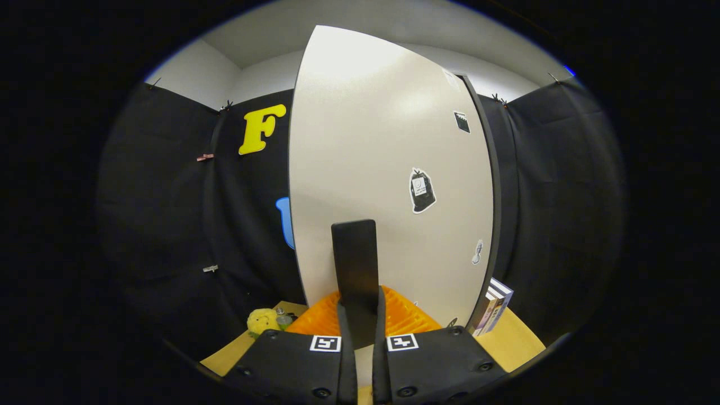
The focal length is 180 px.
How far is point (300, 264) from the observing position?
12.2 cm

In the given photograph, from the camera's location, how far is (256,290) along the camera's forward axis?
29.57 inches

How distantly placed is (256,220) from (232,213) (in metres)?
0.140

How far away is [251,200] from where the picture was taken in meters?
0.734

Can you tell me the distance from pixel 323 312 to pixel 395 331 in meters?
0.048

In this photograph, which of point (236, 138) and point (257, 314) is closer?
point (257, 314)

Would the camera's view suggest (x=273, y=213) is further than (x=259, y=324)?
Yes

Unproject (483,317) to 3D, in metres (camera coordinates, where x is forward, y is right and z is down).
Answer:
(0.392, 0.375, 0.391)

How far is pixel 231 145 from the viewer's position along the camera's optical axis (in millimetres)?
703

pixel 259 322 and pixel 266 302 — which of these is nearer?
pixel 259 322

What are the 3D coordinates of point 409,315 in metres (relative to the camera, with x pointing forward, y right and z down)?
(0.091, 0.027, 0.073)

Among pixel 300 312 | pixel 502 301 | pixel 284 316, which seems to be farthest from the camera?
pixel 300 312

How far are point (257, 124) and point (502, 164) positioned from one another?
4.177 ft

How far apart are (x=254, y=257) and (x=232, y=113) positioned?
2.995ft

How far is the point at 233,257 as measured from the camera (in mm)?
721

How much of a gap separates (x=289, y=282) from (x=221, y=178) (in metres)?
0.680

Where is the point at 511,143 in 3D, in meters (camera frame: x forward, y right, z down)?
(0.735, 0.834, -0.436)

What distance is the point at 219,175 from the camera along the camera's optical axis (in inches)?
27.55

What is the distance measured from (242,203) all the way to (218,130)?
1.727 ft

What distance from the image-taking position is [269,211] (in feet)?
2.425

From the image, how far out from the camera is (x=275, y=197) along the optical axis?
73.3 cm

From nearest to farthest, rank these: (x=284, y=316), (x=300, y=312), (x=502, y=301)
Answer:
(x=502, y=301)
(x=284, y=316)
(x=300, y=312)

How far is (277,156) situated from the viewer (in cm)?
71.8
